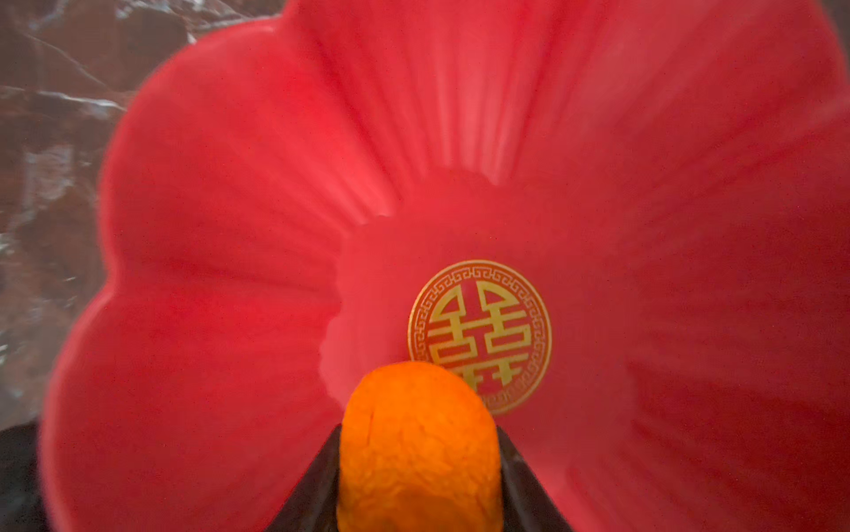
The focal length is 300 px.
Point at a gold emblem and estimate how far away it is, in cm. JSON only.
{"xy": [481, 335], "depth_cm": 12.6}
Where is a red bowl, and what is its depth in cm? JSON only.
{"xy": [220, 240], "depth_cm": 10.5}
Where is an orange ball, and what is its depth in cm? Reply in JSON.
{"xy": [417, 464], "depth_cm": 7.1}
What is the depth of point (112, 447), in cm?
8.7
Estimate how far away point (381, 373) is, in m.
0.088
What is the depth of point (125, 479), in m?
0.087
